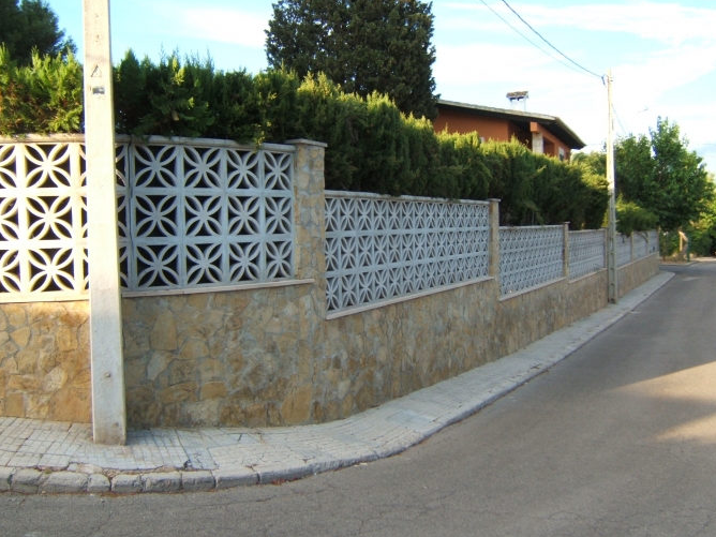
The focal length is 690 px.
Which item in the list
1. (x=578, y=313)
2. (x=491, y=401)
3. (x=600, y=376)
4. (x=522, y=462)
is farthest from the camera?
(x=578, y=313)

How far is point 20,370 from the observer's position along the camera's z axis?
6.15 meters

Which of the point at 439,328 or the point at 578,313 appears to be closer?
the point at 439,328

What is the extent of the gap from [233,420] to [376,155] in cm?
387

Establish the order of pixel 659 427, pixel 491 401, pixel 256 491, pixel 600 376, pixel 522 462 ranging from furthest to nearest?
pixel 600 376 > pixel 491 401 > pixel 659 427 > pixel 522 462 > pixel 256 491

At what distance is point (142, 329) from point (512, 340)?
29.4 ft

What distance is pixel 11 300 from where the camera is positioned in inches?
240

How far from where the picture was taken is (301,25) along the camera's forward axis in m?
25.3

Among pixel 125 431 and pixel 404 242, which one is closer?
pixel 125 431

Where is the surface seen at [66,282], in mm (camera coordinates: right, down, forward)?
(-2649, 127, 6254)

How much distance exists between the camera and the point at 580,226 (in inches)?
834

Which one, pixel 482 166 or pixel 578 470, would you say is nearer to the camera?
pixel 578 470

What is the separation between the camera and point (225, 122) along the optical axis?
267 inches

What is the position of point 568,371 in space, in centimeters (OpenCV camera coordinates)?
(366, 179, 1192)

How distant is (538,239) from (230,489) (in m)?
11.9

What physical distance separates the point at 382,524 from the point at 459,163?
7361mm

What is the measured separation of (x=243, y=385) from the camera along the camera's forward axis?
676 centimetres

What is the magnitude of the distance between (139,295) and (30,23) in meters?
9.70

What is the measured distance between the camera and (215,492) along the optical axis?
542cm

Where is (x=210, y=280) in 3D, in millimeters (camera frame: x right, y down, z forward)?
(-1422, 114, 6627)

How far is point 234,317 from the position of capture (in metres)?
6.67

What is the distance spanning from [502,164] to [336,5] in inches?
563

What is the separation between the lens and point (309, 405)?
7.24 meters
